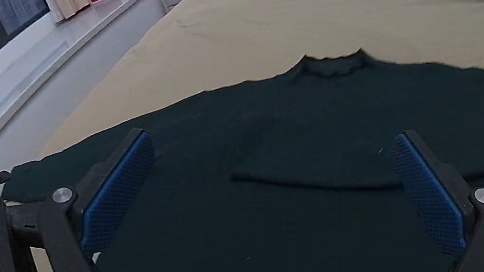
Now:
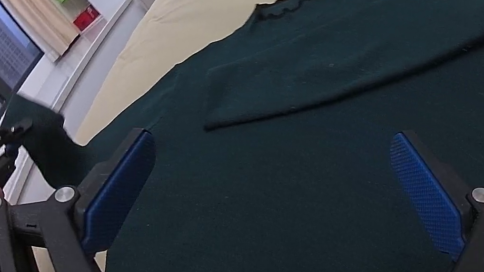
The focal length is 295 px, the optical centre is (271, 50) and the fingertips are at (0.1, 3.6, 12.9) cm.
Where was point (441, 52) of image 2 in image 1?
[483, 166]
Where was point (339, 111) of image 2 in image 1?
[379, 199]
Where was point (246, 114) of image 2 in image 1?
[283, 176]
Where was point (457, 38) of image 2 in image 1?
out of view
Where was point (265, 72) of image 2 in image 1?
[309, 138]
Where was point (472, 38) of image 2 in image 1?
out of view
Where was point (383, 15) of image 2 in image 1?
[435, 113]
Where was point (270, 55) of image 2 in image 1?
[316, 120]
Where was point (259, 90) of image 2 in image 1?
[300, 155]
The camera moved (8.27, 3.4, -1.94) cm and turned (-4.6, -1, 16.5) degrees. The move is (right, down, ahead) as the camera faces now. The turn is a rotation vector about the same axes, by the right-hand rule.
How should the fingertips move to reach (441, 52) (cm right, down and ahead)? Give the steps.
In image 1: (483, 166)
Lens distortion: too large to triangulate
Estimated depth ≈ 25.8 cm
Right of the camera ≈ 16.9 cm
Down from the camera ≈ 0.1 cm
From the fingertips = (right, down, depth) − fingertips = (16.9, 0.1, 25.8) − (0.1, 3.6, 12.9) = (16.8, -3.5, 12.9) cm
Is that point where the fingertips would close? no
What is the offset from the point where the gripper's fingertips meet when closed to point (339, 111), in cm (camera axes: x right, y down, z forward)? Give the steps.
In image 1: (379, 199)
Lens distortion: too large to triangulate
Estimated depth ≈ 28.2 cm
Right of the camera ≈ 6.7 cm
Down from the camera ≈ 6.1 cm
From the fingertips = (right, down, depth) − fingertips = (6.7, 6.1, 28.2) − (0.1, 3.6, 12.9) = (6.6, 2.5, 15.3) cm
Is that point where the fingertips would close? no
